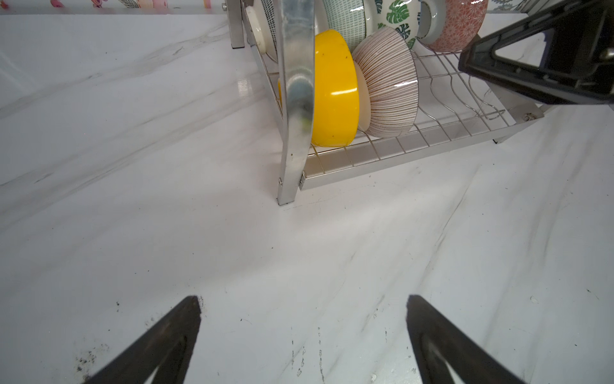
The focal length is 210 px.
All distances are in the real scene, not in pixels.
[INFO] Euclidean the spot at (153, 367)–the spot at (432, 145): 32.1 centimeters
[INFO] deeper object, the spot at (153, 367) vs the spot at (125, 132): the spot at (125, 132)
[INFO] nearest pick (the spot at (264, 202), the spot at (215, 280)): the spot at (215, 280)
